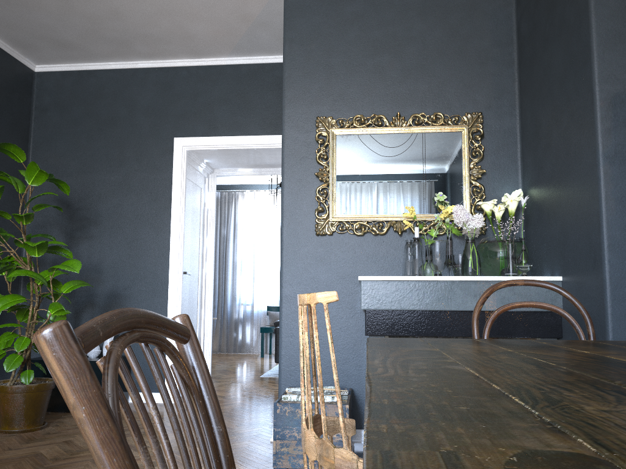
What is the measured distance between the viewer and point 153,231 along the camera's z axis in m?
4.72

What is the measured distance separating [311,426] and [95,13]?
4017 millimetres

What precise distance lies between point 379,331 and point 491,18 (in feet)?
7.15

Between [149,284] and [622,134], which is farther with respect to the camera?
[149,284]

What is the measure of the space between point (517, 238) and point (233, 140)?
263cm

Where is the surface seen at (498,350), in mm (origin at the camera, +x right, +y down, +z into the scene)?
(413, 240, 1208)

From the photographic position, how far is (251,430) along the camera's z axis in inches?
140

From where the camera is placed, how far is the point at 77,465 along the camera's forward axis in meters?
2.76

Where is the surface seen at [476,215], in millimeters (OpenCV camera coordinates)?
(892, -149, 2957)

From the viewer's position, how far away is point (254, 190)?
937cm

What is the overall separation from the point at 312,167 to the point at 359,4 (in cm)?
113

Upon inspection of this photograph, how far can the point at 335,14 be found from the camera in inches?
141

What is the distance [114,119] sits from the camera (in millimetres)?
4883

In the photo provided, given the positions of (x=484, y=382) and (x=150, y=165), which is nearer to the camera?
(x=484, y=382)

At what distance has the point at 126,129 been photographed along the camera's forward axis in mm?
4857

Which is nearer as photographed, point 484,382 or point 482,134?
point 484,382

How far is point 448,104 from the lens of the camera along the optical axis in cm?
343

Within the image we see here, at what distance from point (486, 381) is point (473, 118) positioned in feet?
9.64

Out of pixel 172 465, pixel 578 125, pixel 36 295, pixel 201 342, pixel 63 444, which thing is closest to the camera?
pixel 172 465

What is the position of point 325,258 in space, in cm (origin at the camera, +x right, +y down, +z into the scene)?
(8, 10, 340)

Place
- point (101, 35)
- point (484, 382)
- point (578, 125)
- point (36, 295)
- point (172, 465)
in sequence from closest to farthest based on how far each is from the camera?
point (172, 465)
point (484, 382)
point (578, 125)
point (36, 295)
point (101, 35)

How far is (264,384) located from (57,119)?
3.24 meters

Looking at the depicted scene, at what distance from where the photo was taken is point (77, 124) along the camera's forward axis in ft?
16.1
